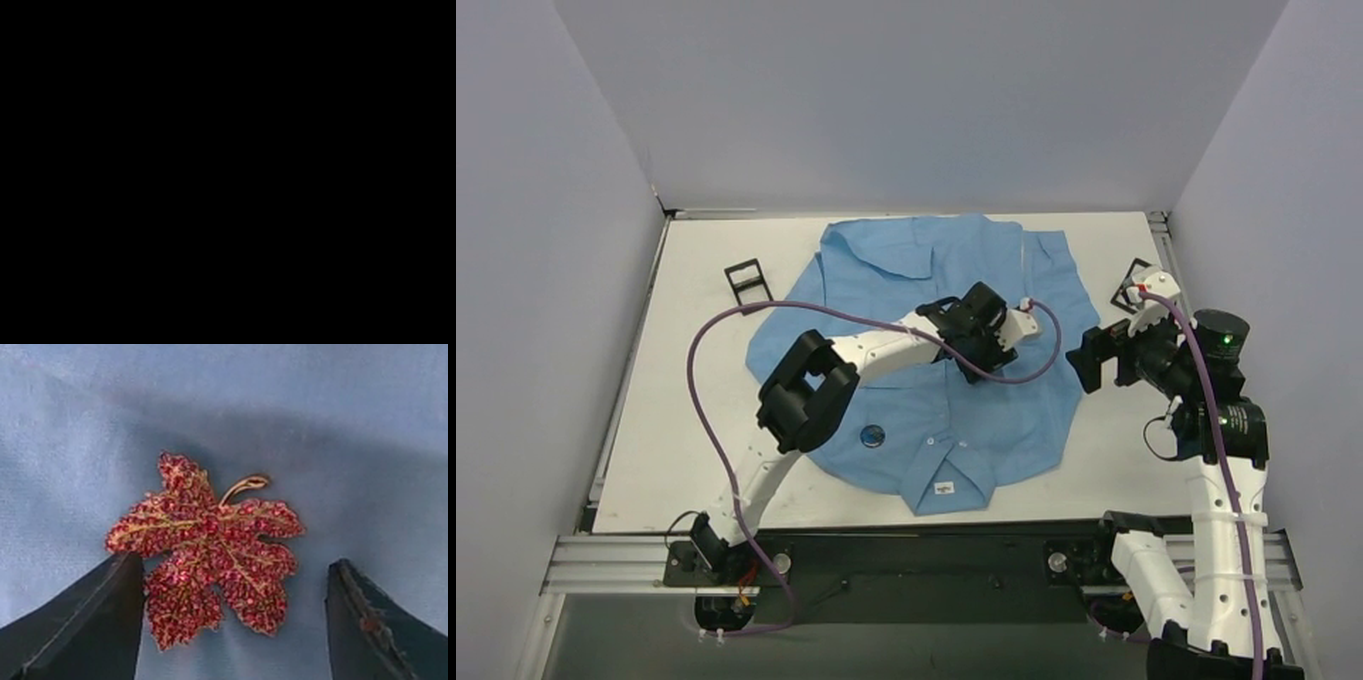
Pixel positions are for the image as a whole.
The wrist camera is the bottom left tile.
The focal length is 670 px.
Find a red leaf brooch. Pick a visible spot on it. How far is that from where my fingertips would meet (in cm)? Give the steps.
Where the fingertips would meet: at (232, 570), depth ≈ 14.9 cm
Red leaf brooch: at (209, 553), depth ≈ 14.7 cm
Ahead = object depth - fingertip depth = 14.7 - 14.9 = -0.2 cm
Right of the fingertips ≈ -0.5 cm
Down from the fingertips ≈ -0.4 cm
Total distance = sqrt(ahead^2 + right^2 + down^2) = sqrt((-0.2)^2 + (-0.5)^2 + (-0.4)^2) = 0.7 cm
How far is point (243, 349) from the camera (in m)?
0.137
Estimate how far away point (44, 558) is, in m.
0.154
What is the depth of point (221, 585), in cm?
15.0
